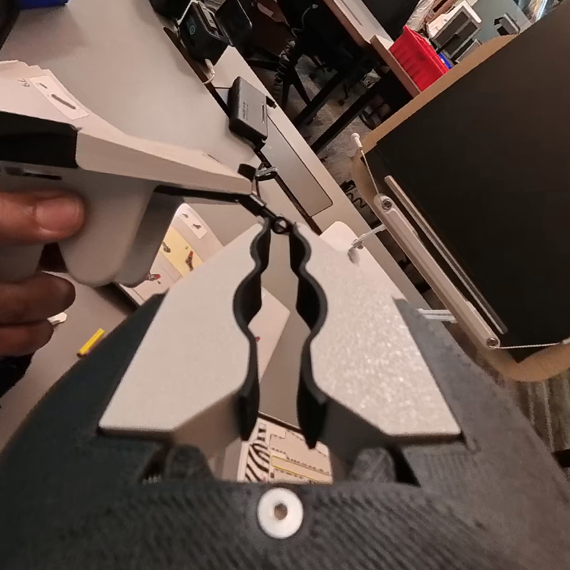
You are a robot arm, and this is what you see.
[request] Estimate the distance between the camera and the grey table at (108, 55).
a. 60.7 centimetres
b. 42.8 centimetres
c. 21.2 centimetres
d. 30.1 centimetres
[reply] b. 42.8 centimetres
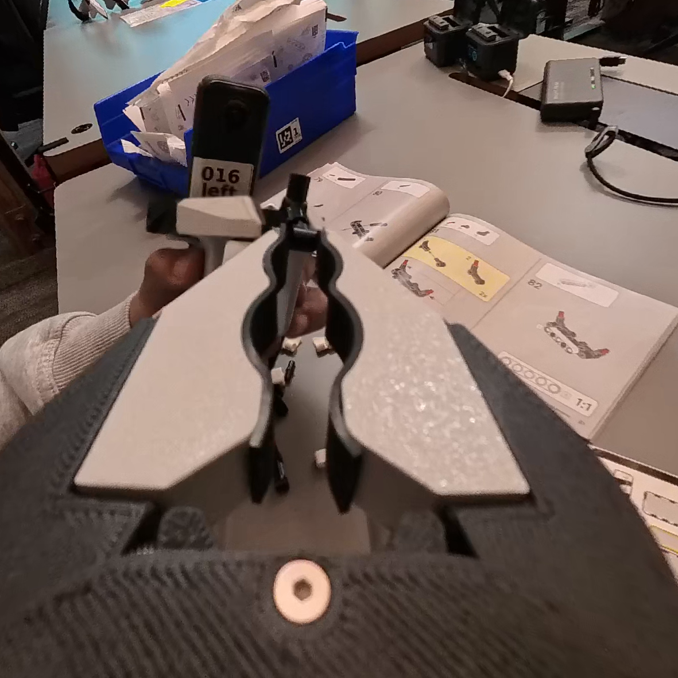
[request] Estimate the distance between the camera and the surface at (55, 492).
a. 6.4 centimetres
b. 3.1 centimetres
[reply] a. 6.4 centimetres
